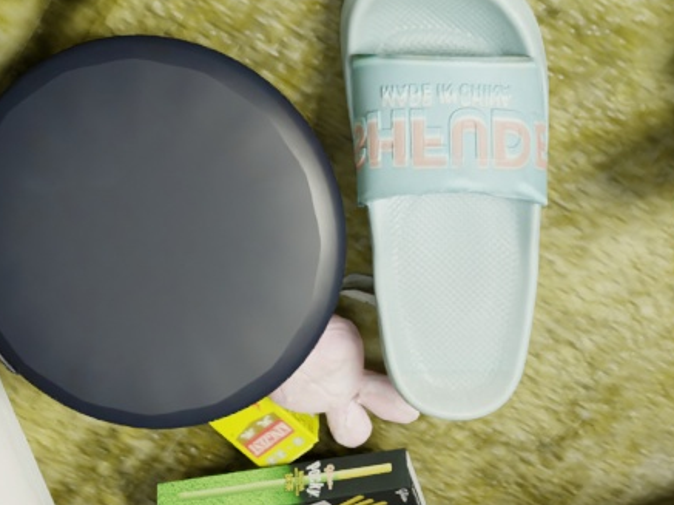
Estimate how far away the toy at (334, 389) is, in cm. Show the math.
Edge pixels: (318, 340), (416, 419)
Real size ~ 7.2 cm
Apparent size = sqrt((416 - 318)**2 + (419 - 340)**2) = 126 px
Focal length ~ 1420 px
Depth = focal length * real size / apparent size = 1420 * 7.2 / 126 = 81.1 cm
